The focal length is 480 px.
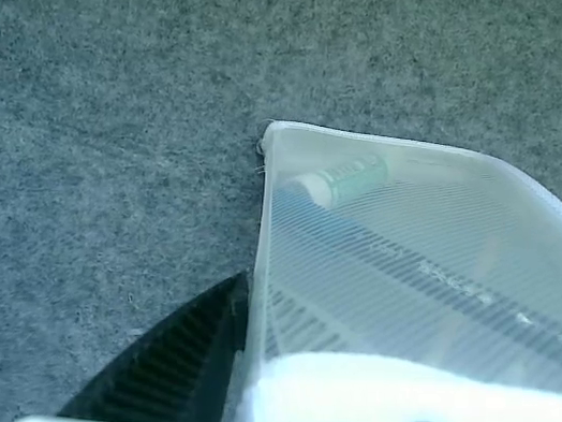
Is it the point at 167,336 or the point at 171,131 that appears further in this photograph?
the point at 171,131

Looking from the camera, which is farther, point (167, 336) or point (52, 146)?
point (52, 146)

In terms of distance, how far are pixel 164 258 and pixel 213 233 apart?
2.9cm

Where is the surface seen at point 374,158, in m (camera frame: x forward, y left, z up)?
(0.249, -0.048, 0.027)

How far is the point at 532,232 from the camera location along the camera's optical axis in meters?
0.244

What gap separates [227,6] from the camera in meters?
0.249

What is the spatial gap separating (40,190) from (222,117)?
0.103 metres

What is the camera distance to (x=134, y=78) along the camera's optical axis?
24.9cm

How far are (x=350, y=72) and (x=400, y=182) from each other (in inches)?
2.44

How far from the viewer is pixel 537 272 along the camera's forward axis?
0.747 feet

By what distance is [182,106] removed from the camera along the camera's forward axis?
251mm

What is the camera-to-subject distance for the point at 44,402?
259mm

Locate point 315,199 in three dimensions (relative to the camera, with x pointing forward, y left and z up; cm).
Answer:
(23.9, -1.7, 0.6)

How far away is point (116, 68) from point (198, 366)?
0.639ft

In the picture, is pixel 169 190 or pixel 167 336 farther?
pixel 169 190

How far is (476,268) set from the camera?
227 millimetres

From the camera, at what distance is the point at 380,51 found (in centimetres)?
25.2

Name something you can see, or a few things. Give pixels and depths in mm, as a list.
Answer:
- green-labelled stick (343, 177): 244 mm
- pouch (424, 261): 227 mm
